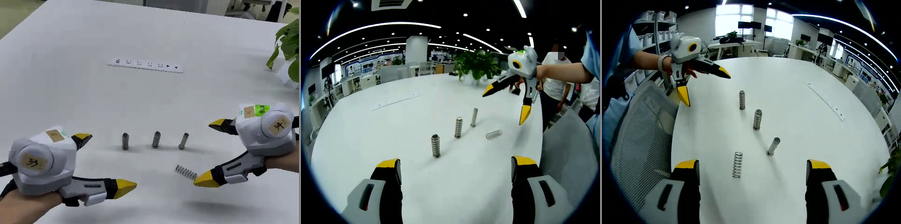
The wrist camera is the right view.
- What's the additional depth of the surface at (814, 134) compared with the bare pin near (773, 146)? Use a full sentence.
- The additional distance from the camera to the surface at (814, 134), beyond the bare pin near (773, 146), is 2.7 inches.
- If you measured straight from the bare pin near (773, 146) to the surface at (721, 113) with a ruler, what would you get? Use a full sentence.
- A straight line from the bare pin near (773, 146) to the surface at (721, 113) would be 6.9 inches long.
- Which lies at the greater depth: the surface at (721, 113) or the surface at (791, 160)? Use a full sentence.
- As for the surface at (721, 113) and the surface at (791, 160), the farther away is the surface at (721, 113).
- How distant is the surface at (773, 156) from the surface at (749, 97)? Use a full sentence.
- The real-world distance between the surface at (749, 97) and the surface at (773, 156) is approximately 8.1 inches.
